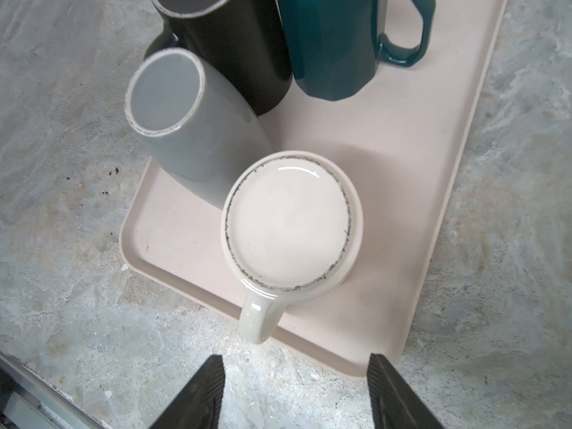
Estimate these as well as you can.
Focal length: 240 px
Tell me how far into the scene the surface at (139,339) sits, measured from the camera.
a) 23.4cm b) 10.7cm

a) 23.4cm

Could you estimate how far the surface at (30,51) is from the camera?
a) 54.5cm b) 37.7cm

b) 37.7cm

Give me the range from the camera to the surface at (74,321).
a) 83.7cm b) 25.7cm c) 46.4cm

b) 25.7cm

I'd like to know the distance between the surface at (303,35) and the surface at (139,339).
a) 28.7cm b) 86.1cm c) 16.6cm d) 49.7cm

a) 28.7cm

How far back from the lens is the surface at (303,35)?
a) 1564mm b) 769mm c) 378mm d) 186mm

d) 186mm

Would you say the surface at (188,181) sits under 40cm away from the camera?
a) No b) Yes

b) Yes

